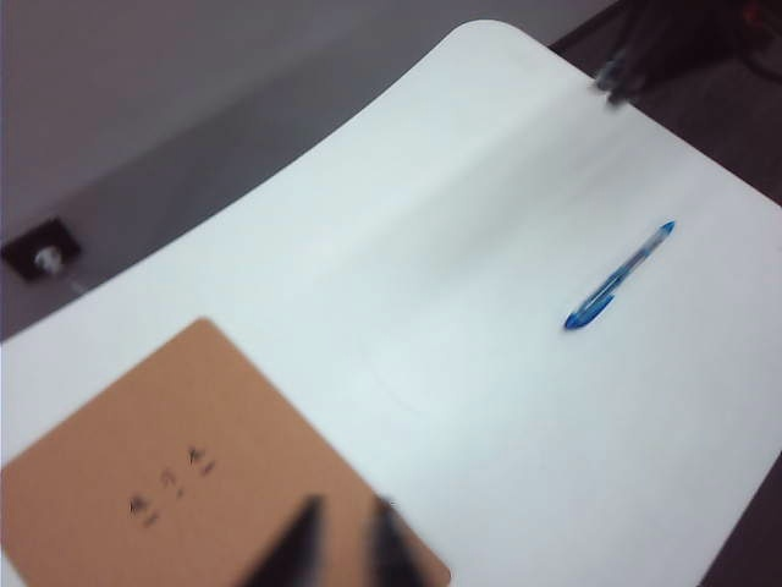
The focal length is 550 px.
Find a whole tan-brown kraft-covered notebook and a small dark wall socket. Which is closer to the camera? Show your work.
Whole tan-brown kraft-covered notebook: pixel (177, 477), depth: about 36.4 cm
Small dark wall socket: pixel (44, 250), depth: about 81.0 cm
Depths: 36.4 < 81.0
Closer to the camera: whole tan-brown kraft-covered notebook
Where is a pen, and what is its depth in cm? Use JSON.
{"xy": [601, 299], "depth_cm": 44.9}
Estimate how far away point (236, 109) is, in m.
0.893
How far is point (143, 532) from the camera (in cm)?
34.7
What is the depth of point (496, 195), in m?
0.499
